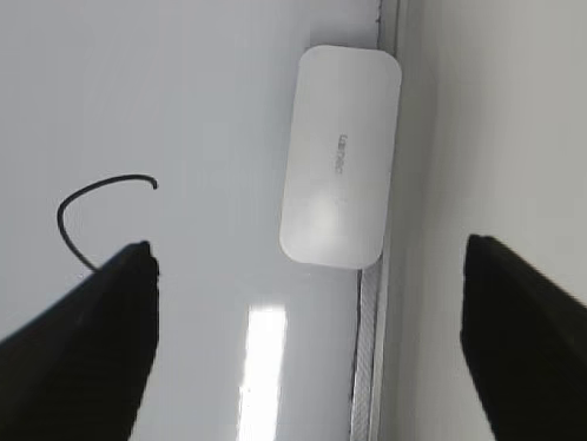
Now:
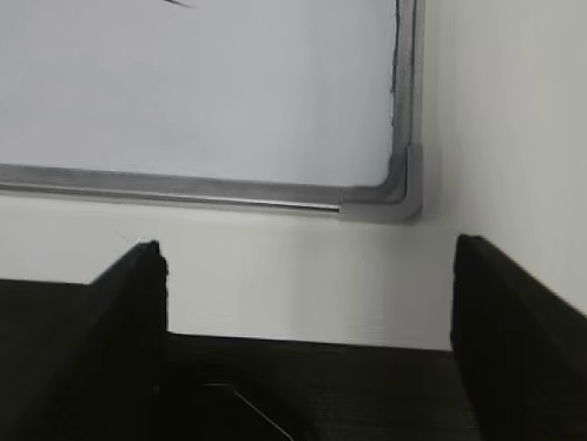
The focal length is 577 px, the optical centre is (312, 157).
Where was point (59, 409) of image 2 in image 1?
on the gripper
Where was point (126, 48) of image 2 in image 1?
hidden
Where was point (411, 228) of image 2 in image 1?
out of view
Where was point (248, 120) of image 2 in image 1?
[199, 430]
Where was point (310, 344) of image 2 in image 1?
out of view
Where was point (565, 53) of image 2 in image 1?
hidden
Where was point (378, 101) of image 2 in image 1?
[330, 418]
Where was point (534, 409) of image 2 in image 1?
on the gripper
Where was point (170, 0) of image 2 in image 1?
hidden
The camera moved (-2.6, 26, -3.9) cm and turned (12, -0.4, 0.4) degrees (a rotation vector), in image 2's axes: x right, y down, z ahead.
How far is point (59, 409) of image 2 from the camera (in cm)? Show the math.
Match in image 1: it moves with the camera, so can't triangulate
Depth ~ 7.0 cm
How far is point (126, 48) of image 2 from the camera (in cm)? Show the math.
Match in image 1: hidden, so can't triangulate
Depth ~ 37.3 cm
